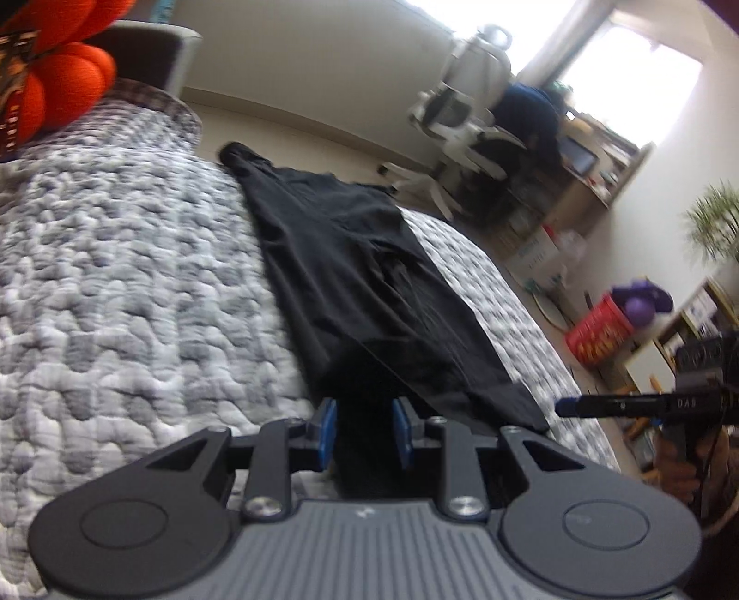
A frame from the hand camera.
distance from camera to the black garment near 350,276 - 0.28 meters
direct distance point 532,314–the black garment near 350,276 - 1.60 meters
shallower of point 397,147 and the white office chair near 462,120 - the white office chair near 462,120
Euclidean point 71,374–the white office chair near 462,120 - 1.82 meters
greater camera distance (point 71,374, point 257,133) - point 257,133
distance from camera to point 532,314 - 1.62 meters
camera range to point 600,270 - 1.63 meters
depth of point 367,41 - 1.56 meters
